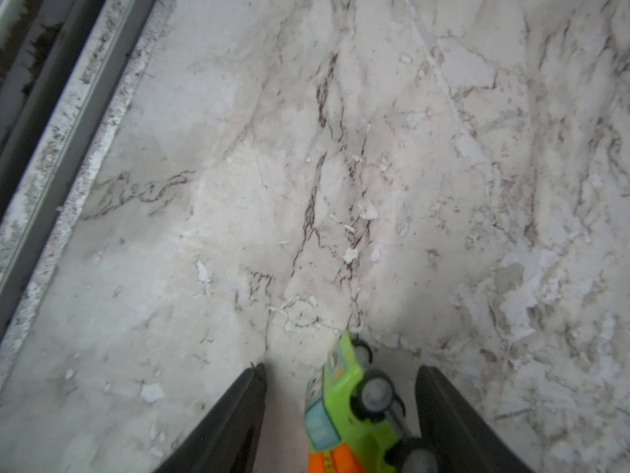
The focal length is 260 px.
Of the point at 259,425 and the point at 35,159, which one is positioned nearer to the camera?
the point at 259,425

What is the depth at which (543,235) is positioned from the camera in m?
0.11

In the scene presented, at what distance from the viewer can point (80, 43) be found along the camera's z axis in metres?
0.12

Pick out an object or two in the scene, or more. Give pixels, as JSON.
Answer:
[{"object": "tipped lime-green plastic toy truck", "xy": [335, 410]}]

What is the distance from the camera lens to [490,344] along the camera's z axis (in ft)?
0.35

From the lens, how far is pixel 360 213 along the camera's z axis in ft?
0.35

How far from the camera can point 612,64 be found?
11.7cm

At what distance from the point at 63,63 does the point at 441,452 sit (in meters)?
0.20

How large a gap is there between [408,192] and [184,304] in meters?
0.10

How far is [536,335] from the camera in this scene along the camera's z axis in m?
0.11

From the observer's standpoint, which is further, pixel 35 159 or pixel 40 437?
pixel 35 159

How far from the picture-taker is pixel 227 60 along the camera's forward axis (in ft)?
0.36

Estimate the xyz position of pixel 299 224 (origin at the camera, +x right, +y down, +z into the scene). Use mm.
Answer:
(-6, -4, 106)

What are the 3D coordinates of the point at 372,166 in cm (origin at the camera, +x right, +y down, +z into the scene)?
(2.4, -2.7, 10.9)

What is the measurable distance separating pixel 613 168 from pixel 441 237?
92mm

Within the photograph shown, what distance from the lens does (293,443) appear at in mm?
101

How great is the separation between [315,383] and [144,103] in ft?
0.39
